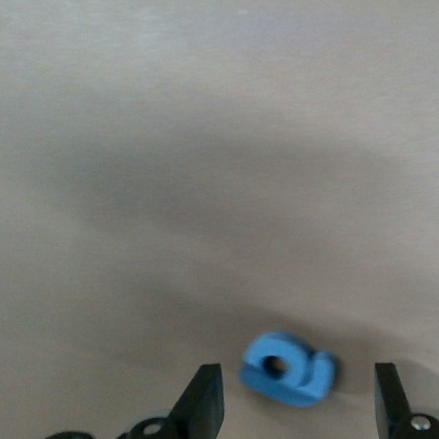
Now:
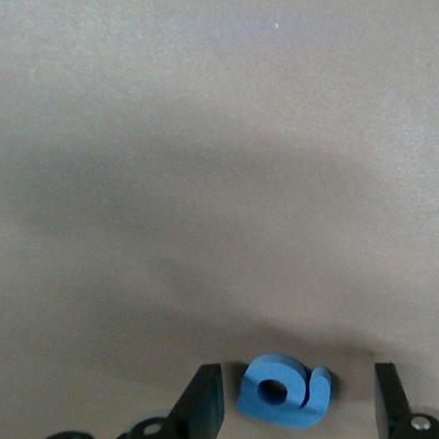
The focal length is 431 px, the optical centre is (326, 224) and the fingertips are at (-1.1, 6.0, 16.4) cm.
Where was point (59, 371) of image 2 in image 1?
[77, 358]
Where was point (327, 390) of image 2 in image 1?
[331, 372]
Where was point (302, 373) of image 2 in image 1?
[306, 353]
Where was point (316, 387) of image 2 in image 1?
[320, 369]
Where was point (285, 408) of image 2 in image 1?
[288, 384]
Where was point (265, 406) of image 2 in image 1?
[268, 380]
